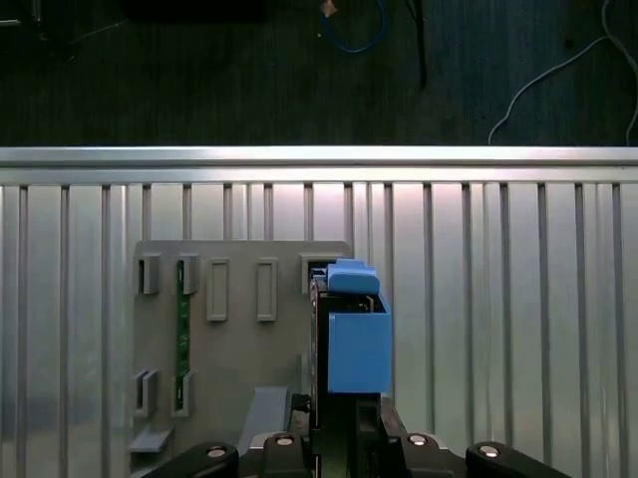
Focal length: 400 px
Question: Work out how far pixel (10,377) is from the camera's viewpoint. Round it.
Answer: 0.37 metres

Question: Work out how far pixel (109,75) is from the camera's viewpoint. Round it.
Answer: 1.20 metres

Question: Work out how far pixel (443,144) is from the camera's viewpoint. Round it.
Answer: 1.25 metres

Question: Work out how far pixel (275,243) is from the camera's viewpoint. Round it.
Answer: 0.38 metres

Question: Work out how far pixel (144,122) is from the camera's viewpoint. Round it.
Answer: 1.20 metres

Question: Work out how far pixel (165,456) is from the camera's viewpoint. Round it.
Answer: 0.36 metres

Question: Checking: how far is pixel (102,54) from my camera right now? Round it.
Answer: 1.20 metres

